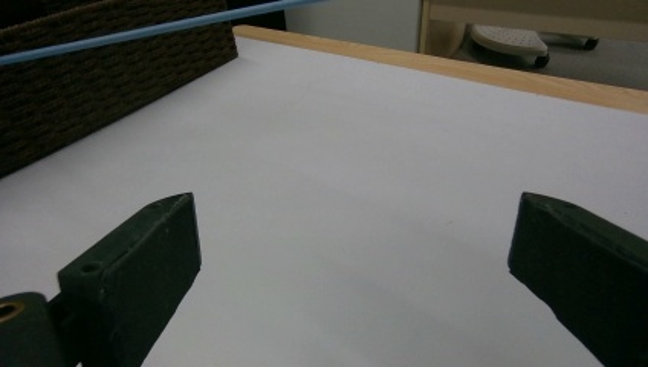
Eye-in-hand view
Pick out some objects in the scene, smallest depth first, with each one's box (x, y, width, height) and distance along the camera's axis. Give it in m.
1. brown wicker basket: [0, 0, 237, 177]; 0.355 m
2. office chair: [471, 24, 128, 43]; 1.608 m

